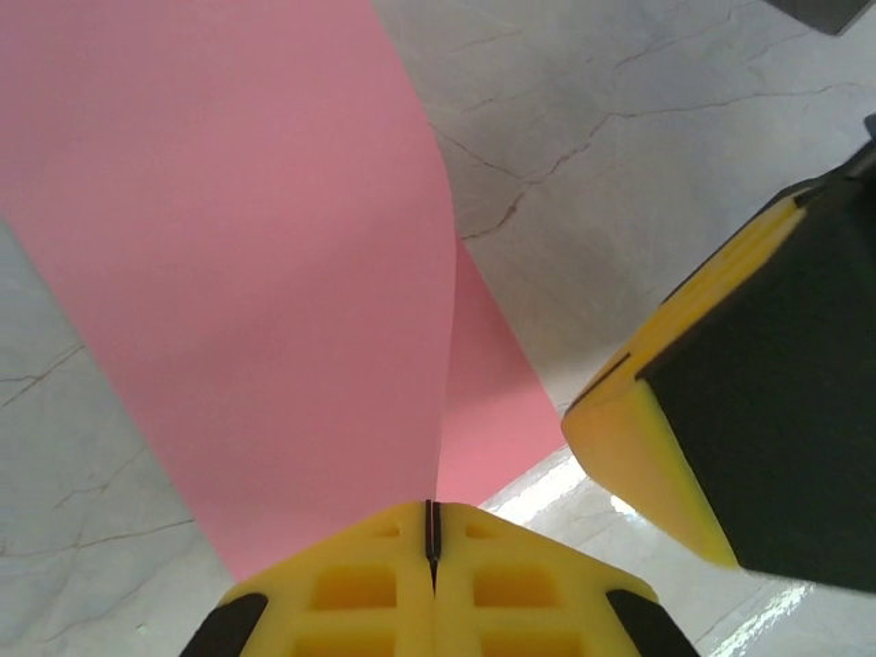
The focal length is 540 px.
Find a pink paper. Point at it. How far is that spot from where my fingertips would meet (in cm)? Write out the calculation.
Where the fingertips would meet: pixel (434, 533), depth ≈ 9.3 cm
Pink paper: pixel (226, 197), depth ≈ 13.5 cm
Forward = object depth - fingertip depth = 13.5 - 9.3 = 4.2 cm
Right of the fingertips ≈ -5.2 cm
Down from the fingertips ≈ -6.9 cm
Total distance = sqrt(forward^2 + right^2 + down^2) = sqrt(4.2^2 + (-5.2)^2 + (-6.9)^2) = 9.6 cm
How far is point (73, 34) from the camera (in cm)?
12.7
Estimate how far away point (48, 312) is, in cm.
12.4
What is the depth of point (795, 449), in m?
0.075
